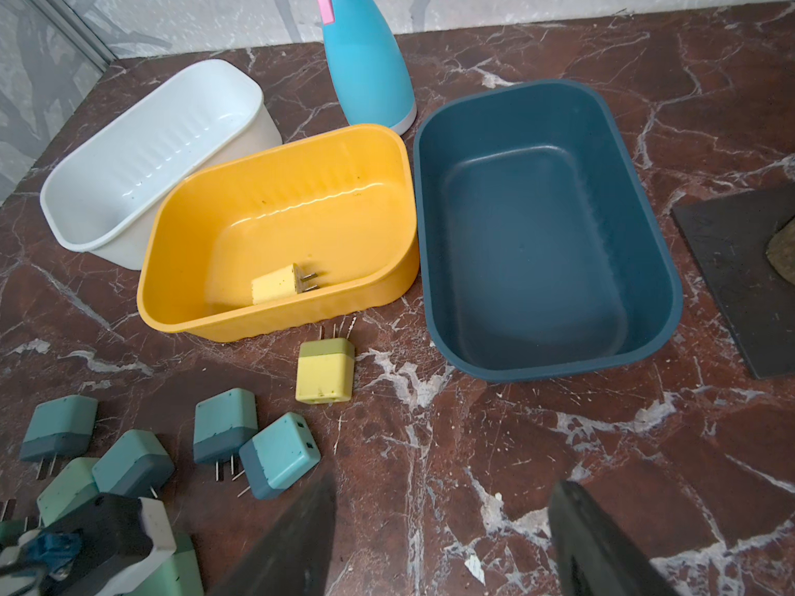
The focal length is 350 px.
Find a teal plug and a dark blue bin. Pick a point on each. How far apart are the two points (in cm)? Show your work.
Teal plug: at (136, 466), depth ≈ 27.4 cm
Dark blue bin: at (553, 294), depth ≈ 29.5 cm
Gap in the image plane ≈ 35.8 cm
Depth gap = 29.5 − 27.4 = 2.1 cm
Distance = √(gap in the image plane² + depth gap²) = √(35.8² + 2.1²) = 35.9 cm
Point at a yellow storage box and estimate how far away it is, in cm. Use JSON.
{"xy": [312, 206], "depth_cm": 38.3}
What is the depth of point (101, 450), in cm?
31.5
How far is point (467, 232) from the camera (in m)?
0.334
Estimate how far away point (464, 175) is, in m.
0.362
